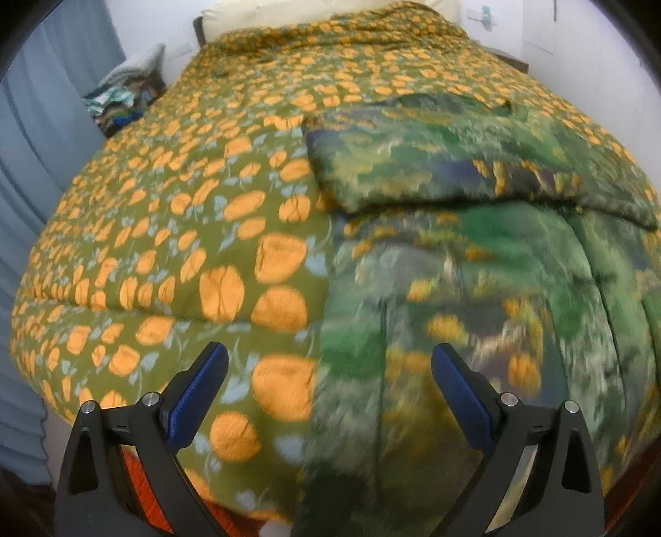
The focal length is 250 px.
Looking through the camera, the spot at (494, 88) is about 429 millimetres away.
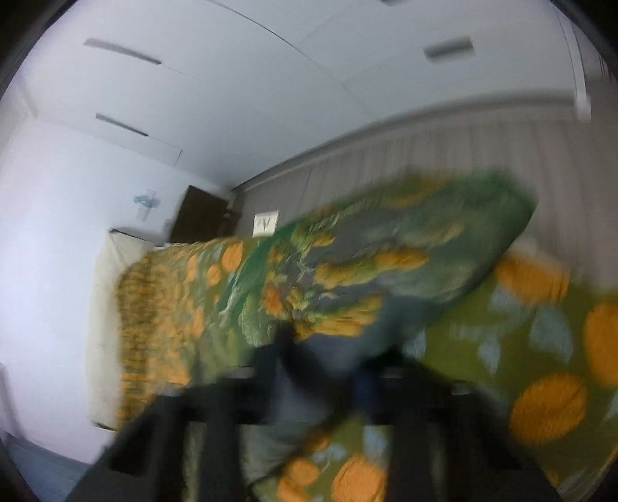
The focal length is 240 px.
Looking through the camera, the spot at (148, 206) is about 1479 millimetres away.
